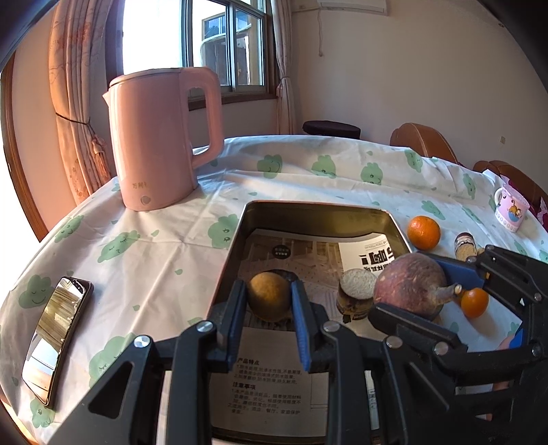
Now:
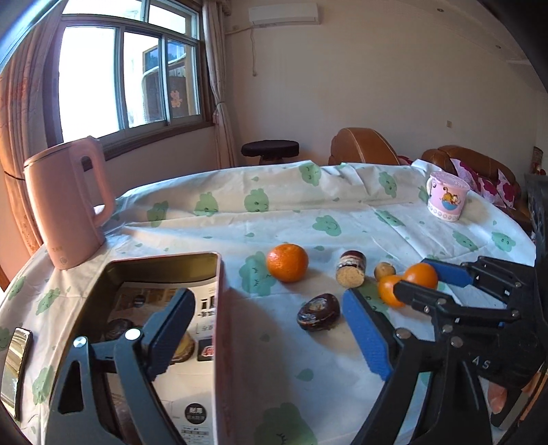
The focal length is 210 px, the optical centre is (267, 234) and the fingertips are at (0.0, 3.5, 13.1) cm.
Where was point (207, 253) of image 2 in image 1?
[374, 209]
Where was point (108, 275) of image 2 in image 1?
[247, 216]
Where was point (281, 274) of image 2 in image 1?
[424, 241]
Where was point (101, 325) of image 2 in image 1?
[231, 277]
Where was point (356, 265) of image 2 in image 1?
[473, 244]
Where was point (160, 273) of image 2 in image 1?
[304, 223]
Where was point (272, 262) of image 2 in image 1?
[416, 229]
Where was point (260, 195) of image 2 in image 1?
[375, 169]
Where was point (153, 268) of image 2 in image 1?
[299, 217]
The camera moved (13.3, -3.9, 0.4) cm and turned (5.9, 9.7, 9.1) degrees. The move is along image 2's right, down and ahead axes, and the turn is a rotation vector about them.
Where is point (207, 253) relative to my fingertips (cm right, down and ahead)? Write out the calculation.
In image 1: (374, 209)
Lens distortion: too large to triangulate
Estimated depth: about 20.7 cm
Right of the camera: about -6.2 cm
Down from the camera: about 2.0 cm
From the fingertips = (right, down, depth) - fingertips = (-6.2, 2.0, 20.7) - (0.0, 3.5, 13.1) = (-6.2, -1.5, 7.6) cm
Between the fingers? no
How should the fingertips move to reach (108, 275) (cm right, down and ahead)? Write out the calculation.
In image 1: (247, 216)
Lens distortion: too large to triangulate
Estimated depth: about 19.0 cm
Right of the camera: about -18.8 cm
Down from the camera: about 4.9 cm
From the fingertips = (right, down, depth) - fingertips = (-18.8, 4.9, 19.0) - (0.0, 3.5, 13.1) = (-18.8, 1.4, 5.9) cm
Between the fingers? no
